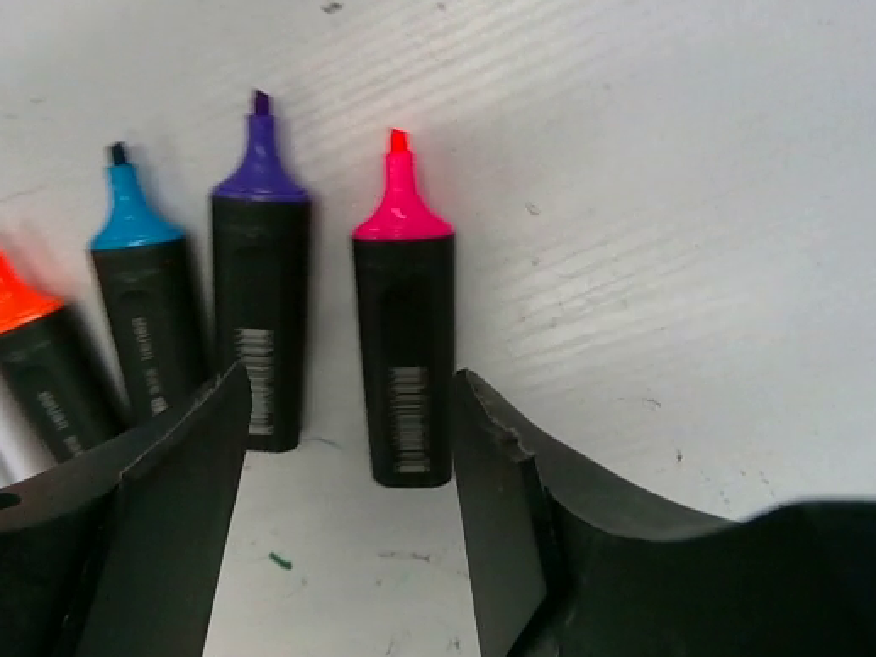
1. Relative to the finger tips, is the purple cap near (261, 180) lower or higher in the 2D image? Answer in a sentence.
In the 2D image, the purple cap near (261, 180) appears higher than the finger tips.
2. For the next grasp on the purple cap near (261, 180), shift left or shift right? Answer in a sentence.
To reach the purple cap near (261, 180), the hand has to go left.
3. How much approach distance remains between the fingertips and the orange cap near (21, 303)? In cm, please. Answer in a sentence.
Only counting the approach direction, the orange cap near (21, 303) is forward of the fingertip plane by 3.8 centimetres.
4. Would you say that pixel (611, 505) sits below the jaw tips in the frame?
Yes.
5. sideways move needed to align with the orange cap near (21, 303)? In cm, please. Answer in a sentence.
Compared with the fingertips, the orange cap near (21, 303) sits off to the side by 9.5 centimetres to the left.
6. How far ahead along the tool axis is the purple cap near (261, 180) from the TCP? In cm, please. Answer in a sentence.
Only counting the approach direction, the purple cap near (261, 180) is forward of the fingertip plane by 5.3 centimetres.
